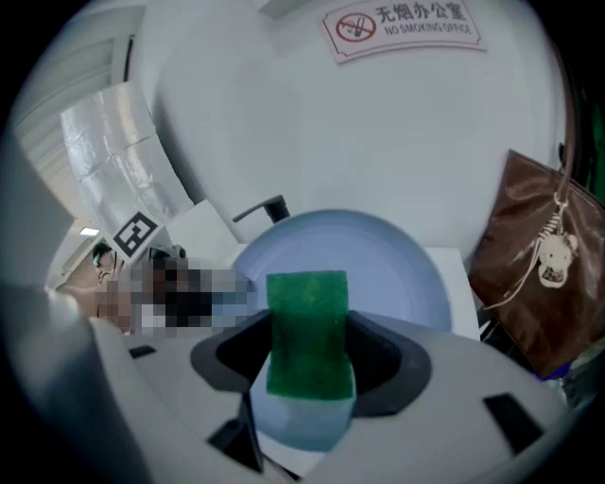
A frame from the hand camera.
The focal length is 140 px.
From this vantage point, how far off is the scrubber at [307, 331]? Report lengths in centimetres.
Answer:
It's about 8.6 cm away.
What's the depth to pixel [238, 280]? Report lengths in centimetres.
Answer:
Maybe 17.2 cm.
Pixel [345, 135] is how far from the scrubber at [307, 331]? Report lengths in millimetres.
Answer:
My estimate is 295 mm.
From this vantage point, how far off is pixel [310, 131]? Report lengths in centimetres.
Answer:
Pixel [310, 131] sits about 24.2 cm away.
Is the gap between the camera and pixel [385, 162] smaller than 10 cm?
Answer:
No
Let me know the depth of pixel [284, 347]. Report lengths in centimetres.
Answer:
Somewhere near 8.8 cm.
